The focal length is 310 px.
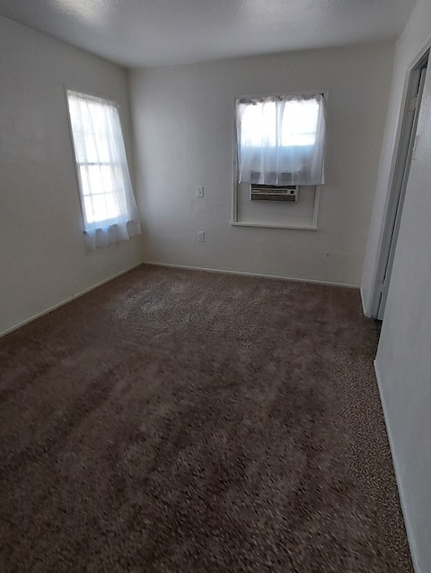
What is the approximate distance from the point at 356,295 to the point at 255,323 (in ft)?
4.24

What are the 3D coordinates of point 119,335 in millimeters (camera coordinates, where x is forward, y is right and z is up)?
(2582, -792, -395)

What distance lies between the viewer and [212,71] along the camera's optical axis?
10.4 feet

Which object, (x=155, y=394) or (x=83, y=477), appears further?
(x=155, y=394)

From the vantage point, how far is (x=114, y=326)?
2.72 m

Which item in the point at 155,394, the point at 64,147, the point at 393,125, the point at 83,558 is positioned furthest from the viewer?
the point at 64,147

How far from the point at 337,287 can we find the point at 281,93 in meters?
2.18

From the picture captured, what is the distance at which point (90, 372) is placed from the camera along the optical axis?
2.15m

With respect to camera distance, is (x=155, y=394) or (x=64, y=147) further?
(x=64, y=147)

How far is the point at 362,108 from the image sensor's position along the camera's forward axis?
9.35 ft

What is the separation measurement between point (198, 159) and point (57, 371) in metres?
2.69

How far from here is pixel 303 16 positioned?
2.13 meters

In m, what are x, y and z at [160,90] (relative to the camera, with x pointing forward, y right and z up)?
(3.42, -0.64, 2.31)

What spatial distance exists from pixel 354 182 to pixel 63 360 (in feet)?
10.3

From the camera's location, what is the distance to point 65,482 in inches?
56.3

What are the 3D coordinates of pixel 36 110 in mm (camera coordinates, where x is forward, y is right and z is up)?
(2516, -1521, 1507)

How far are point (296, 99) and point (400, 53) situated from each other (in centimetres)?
92

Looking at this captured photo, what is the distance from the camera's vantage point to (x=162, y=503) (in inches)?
52.8

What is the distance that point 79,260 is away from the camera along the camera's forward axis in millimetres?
3250

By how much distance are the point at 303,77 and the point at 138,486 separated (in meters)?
3.56

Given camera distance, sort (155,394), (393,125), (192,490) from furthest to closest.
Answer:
(393,125), (155,394), (192,490)

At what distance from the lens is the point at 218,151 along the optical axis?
136 inches

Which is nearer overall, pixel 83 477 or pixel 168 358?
pixel 83 477
